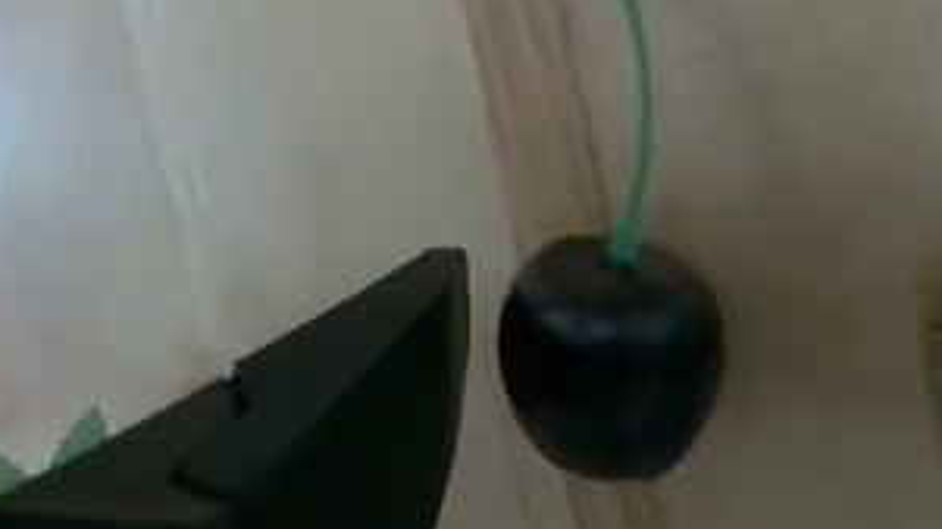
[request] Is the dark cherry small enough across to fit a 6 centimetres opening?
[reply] Yes.
